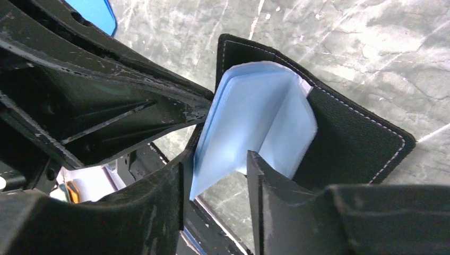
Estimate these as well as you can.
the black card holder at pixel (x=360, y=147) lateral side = right
